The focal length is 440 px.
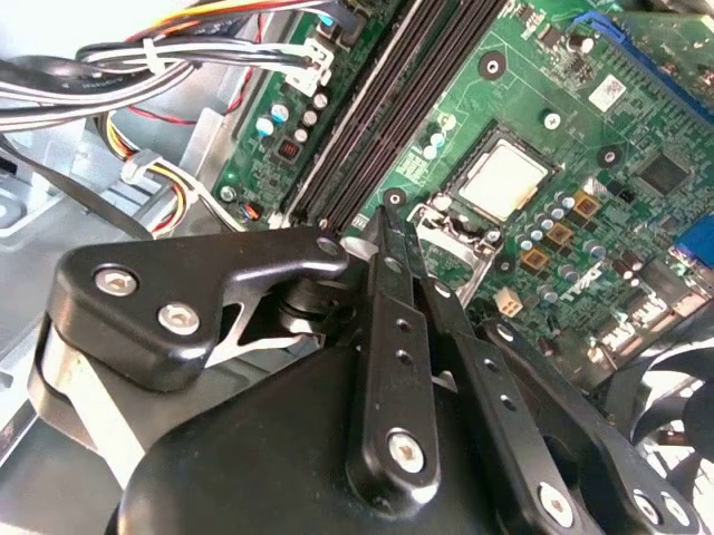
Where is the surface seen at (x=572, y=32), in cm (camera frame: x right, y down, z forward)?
(9.2, -9.8, 18.4)

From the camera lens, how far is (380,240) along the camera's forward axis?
146 millimetres

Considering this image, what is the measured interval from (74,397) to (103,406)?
1.0 cm

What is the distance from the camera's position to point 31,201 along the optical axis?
22.1cm

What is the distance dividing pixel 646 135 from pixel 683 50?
0.068m

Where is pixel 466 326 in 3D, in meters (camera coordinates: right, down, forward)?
(0.030, 0.017, 0.118)

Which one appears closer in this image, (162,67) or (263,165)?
(162,67)

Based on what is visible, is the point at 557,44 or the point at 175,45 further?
the point at 557,44

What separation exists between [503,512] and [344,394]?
31mm

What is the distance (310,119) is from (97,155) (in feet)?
0.326

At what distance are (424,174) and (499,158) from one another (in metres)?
0.036

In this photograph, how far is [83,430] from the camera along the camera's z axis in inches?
3.23

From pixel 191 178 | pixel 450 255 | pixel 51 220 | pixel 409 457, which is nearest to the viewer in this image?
pixel 409 457

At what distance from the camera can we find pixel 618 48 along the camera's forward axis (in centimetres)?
18.3

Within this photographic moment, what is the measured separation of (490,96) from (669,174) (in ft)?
0.328

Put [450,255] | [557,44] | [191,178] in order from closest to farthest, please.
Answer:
[557,44], [191,178], [450,255]

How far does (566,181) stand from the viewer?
0.220 m

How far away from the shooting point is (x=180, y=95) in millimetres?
213

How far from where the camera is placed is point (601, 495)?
0.085 metres

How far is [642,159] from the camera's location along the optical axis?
213 mm

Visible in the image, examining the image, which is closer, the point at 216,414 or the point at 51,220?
the point at 216,414

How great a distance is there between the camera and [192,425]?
6.2 centimetres

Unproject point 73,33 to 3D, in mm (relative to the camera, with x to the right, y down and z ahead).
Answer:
(-125, -102, 193)
